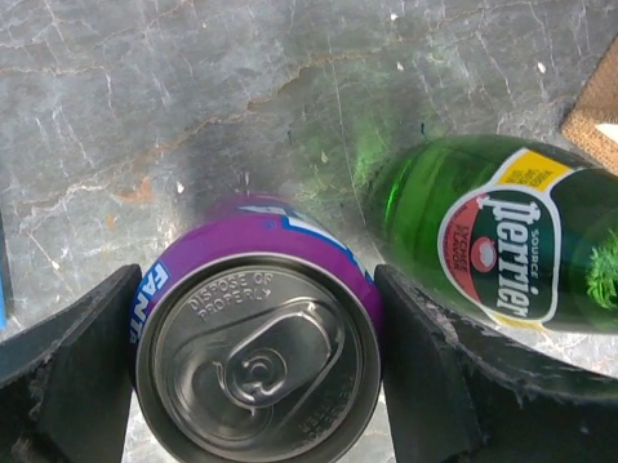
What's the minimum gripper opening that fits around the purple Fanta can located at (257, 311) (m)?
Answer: 0.060 meters
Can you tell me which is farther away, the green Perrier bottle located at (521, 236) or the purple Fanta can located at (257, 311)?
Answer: The green Perrier bottle
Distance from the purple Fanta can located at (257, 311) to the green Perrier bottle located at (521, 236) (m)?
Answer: 0.071 meters
